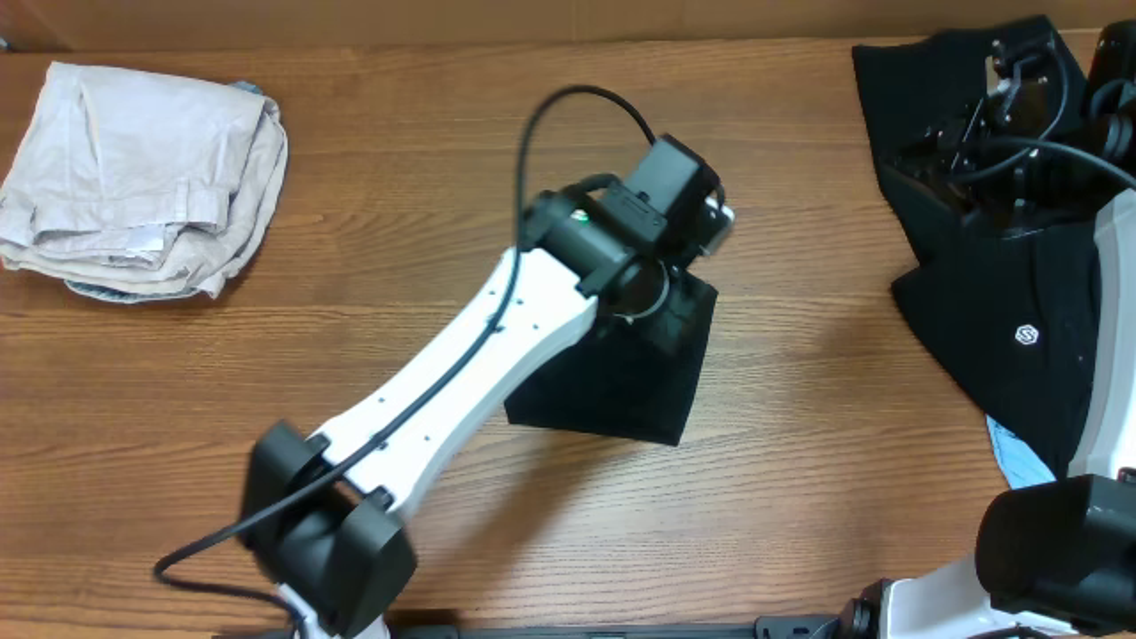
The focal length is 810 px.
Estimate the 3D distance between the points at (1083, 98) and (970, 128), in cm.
7.4
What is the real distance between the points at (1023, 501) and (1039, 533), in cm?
3.0
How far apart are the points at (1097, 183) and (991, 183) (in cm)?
10.5
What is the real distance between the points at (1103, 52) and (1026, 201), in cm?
11.0
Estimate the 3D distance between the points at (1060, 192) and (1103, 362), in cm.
15.8
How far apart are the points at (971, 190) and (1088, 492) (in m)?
0.284
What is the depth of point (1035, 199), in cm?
59.3
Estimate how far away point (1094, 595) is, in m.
0.456
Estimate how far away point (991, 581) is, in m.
0.488
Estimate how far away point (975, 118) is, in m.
0.602
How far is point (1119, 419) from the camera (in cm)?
43.7
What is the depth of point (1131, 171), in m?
0.473
